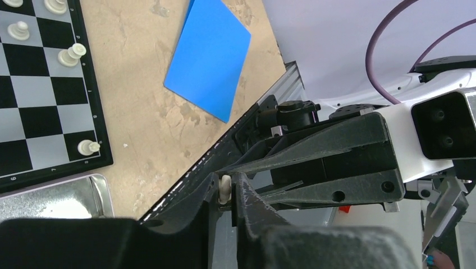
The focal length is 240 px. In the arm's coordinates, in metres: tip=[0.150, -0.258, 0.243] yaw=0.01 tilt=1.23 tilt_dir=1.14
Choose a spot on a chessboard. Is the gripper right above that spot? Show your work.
Chessboard: at (55, 147)
Spot straight below the gripper: (90, 179)
Offset right in the image ≈ -0.041 m
Offset up in the image ≈ 0.034 m
Image right, in the arm's axes = (cos(yaw), sin(yaw)) = (cos(0.01), sin(0.01)) = (1.000, 0.010)
Image up, in the arm's axes = (-sin(yaw), cos(yaw)) = (-0.010, 1.000)
Move = offset right × image right + offset up × image up = -0.041 × (1.000, 0.010) + 0.034 × (-0.010, 1.000) = (-0.041, 0.034) m
Goal = tip + move = (0.150, -0.258) + (-0.041, 0.034) = (0.109, -0.224) m
Length of the move = √((-0.041)² + 0.034²) = 0.053 m
Lined up (within 0.02 m)? 0.053 ≥ 0.02, so no
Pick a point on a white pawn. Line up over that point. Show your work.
White pawn: at (70, 55)
Spot straight below the gripper: (90, 179)
Offset right in the image ≈ -0.047 m
Offset up in the image ≈ 0.128 m
Image right, in the arm's axes = (cos(yaw), sin(yaw)) = (cos(0.01), sin(0.01)) = (1.000, 0.010)
Image up, in the arm's axes = (-sin(yaw), cos(yaw)) = (-0.010, 1.000)
Move = offset right × image right + offset up × image up = -0.047 × (1.000, 0.010) + 0.128 × (-0.010, 1.000) = (-0.048, 0.128) m
Goal = tip + move = (0.150, -0.258) + (-0.048, 0.128) = (0.102, -0.130) m
Length of the move = √((-0.048)² + 0.128²) = 0.137 m
Lined up before moving (within 0.02 m)? 0.137 ≥ 0.02, so no
